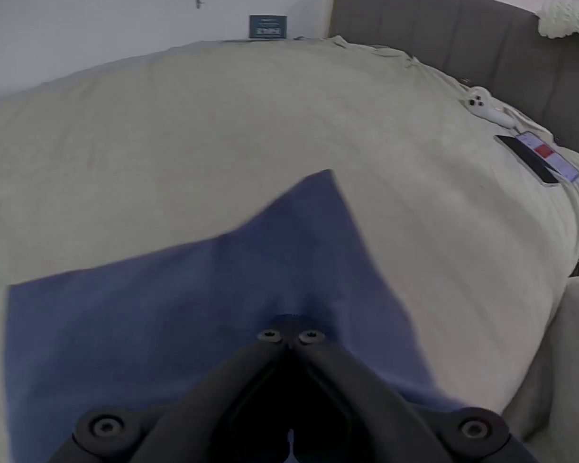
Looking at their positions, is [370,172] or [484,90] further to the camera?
[484,90]

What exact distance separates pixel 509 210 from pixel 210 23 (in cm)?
114.3

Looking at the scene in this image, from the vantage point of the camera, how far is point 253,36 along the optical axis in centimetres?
94.3

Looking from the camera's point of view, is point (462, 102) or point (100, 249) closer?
point (100, 249)

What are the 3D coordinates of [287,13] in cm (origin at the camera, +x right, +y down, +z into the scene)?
(-1.3, -96.1, 92.5)

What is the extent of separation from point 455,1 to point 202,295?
3.021 feet

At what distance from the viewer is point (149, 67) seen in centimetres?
53.2

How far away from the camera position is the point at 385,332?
0.155 metres

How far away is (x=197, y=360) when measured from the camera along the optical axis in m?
0.136

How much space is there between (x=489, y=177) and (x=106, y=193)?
18.28 inches

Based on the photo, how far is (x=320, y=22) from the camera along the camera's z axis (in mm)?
1015

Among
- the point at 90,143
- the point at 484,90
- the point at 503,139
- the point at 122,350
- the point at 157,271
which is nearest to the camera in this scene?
the point at 122,350

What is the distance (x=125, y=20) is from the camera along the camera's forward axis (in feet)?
2.136

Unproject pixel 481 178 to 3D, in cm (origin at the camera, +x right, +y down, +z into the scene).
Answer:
(25.9, -6.5, 29.8)

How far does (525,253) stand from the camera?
21.5 cm

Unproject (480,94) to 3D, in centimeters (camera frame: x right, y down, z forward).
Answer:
(43.5, -29.7, 45.1)

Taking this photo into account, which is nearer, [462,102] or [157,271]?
[157,271]

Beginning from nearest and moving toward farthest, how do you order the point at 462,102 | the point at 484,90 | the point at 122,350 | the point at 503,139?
1. the point at 122,350
2. the point at 503,139
3. the point at 484,90
4. the point at 462,102

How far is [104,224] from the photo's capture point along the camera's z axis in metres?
0.193

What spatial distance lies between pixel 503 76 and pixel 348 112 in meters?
0.505

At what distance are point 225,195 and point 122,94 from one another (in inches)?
14.68

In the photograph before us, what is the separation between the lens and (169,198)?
0.728 ft

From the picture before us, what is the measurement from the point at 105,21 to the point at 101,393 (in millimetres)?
1128
